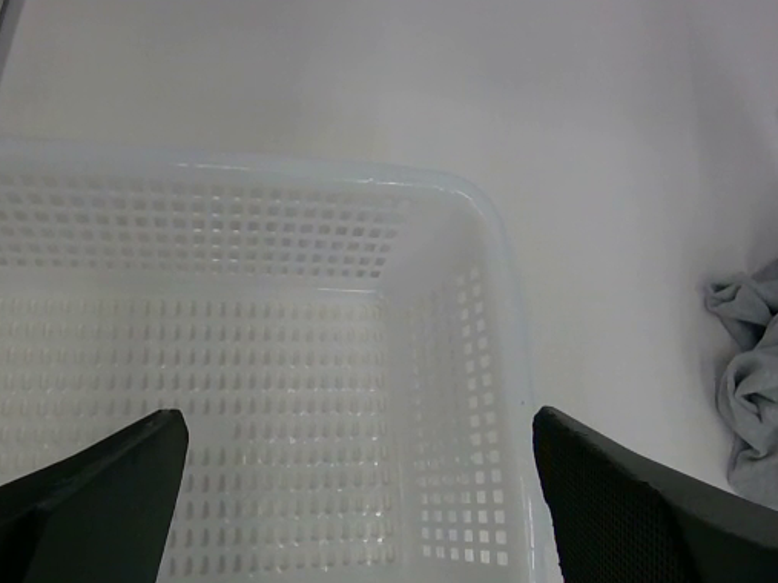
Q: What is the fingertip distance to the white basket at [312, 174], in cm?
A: 20.4 centimetres.
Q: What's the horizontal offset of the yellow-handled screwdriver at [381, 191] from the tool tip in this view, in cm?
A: I don't see the yellow-handled screwdriver anywhere in the frame.
